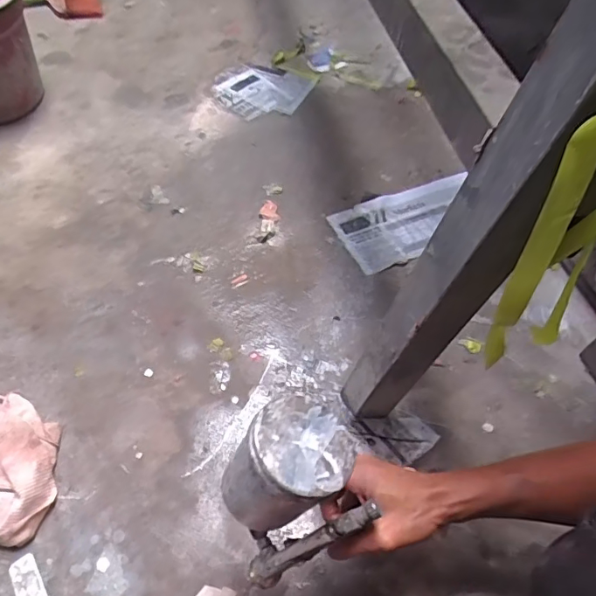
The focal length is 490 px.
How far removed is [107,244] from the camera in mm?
868

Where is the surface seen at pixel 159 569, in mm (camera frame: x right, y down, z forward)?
(-168, 331, 551)

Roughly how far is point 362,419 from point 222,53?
0.981 metres

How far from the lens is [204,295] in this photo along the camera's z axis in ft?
2.666

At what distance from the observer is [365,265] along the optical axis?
2.864ft

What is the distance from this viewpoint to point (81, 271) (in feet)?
2.682

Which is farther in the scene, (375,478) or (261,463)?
(375,478)

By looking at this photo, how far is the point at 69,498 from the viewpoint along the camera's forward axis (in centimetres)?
58.7

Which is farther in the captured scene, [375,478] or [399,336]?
[399,336]

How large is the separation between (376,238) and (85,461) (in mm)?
613

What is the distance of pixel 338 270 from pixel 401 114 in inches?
18.03

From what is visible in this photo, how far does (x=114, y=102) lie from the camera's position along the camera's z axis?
3.716 ft

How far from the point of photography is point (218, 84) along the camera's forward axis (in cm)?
122.3

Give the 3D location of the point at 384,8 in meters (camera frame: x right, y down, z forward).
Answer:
(0.099, -0.344, 0.656)

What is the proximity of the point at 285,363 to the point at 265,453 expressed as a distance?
0.404 m

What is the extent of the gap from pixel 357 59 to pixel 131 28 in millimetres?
659

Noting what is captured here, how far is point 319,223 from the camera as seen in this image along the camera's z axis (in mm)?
939

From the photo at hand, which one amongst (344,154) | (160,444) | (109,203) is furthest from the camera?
(344,154)

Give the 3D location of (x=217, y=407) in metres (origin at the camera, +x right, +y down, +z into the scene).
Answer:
(-0.117, 0.159, 0.687)

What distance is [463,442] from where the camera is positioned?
2.239 feet

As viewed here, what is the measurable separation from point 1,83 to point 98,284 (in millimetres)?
544

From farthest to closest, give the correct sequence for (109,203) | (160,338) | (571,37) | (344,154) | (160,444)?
(344,154)
(109,203)
(160,338)
(160,444)
(571,37)

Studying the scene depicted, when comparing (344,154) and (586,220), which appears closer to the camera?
(586,220)
